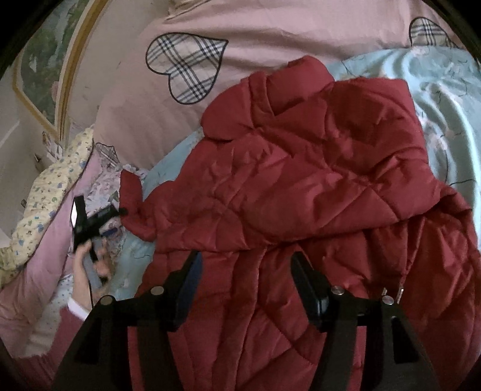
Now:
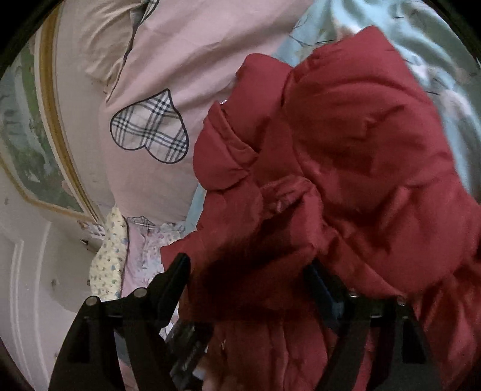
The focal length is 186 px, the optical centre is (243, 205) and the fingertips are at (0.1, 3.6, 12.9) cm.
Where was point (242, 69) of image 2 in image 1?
[298, 61]
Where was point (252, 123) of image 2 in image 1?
[287, 97]
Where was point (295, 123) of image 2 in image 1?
[334, 103]
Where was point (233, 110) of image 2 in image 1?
[277, 81]
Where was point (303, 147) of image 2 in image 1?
[332, 122]
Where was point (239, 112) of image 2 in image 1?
[281, 85]
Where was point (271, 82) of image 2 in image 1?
[317, 80]
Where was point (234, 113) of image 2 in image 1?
[276, 83]
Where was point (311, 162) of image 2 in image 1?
[335, 130]
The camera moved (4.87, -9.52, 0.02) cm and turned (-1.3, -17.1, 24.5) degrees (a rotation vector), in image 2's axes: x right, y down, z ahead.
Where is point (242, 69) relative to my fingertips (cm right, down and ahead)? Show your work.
In image 1: (298, 61)
Lens distortion: too large to triangulate
Estimated depth ≈ 20.3 cm
Right of the camera ≈ -0.2 cm
Down from the camera ≈ -18.5 cm
From the fingertips = (right, down, depth) - fingertips = (-0.2, -18.5, 20.3) - (0.1, 3.6, 12.9) = (-0.3, -22.1, 7.4) cm
Between the fingers? no
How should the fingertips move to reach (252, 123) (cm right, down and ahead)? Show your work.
In image 1: (287, 97)
Lens distortion: too large to triangulate
Estimated depth ≈ 22.3 cm
Right of the camera ≈ 1.2 cm
Down from the camera ≈ -10.6 cm
From the fingertips = (right, down, depth) - fingertips = (1.2, -10.6, 22.3) - (0.1, 3.6, 12.9) = (1.1, -14.2, 9.4) cm
Between the fingers? no
